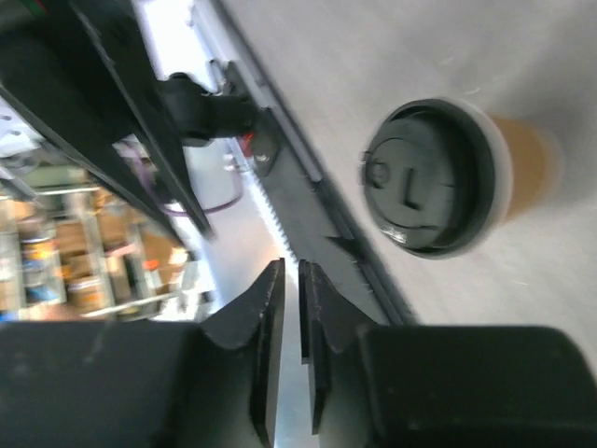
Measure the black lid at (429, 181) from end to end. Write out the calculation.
Physical size ≈ 8.3 cm
Opposite edges: (415, 102), (442, 254)
Size in the image = sqrt((442 - 415)^2 + (254 - 102)^2) = 154 px
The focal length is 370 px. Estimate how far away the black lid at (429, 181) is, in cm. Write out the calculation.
Depth = focal length * physical size / size in the image = 370 * 8.3 / 154 = 19.9 cm
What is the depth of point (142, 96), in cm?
17.2
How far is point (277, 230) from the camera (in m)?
0.550
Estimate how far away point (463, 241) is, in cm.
18.5
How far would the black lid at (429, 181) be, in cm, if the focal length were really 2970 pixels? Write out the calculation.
Depth = focal length * physical size / size in the image = 2970 * 8.3 / 154 = 160.1 cm
